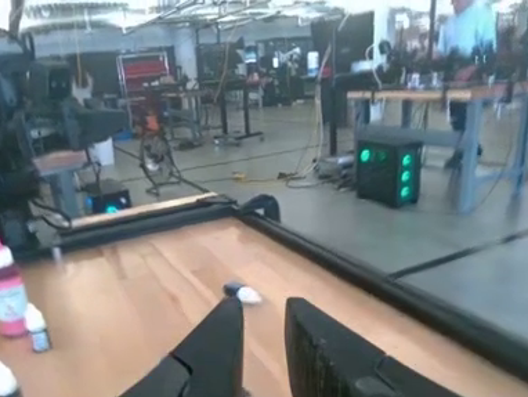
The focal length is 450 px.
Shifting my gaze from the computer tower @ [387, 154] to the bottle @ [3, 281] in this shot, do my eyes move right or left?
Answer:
left
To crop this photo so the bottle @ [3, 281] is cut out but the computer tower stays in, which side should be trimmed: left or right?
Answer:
left
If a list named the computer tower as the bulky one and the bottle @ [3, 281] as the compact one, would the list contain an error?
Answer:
no
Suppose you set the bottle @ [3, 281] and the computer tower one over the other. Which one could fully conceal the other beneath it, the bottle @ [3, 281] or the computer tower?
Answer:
the computer tower
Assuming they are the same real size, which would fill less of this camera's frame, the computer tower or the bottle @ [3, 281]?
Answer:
the computer tower
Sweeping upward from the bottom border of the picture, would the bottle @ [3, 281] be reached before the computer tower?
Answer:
yes
